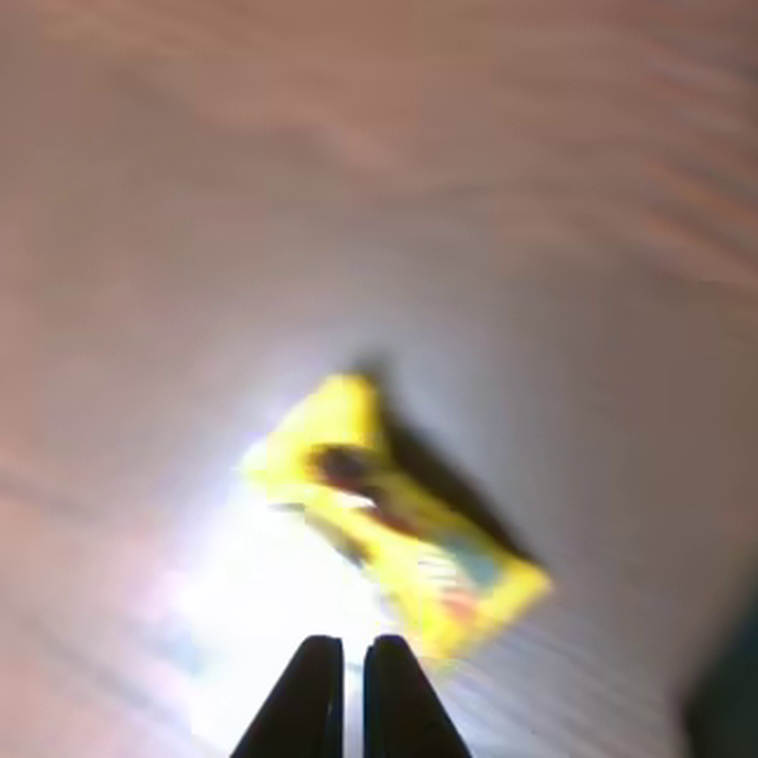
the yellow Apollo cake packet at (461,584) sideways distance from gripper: 4.1 cm right
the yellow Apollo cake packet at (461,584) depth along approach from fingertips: 14.9 cm
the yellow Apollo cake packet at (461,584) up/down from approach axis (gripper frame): 10.8 cm down
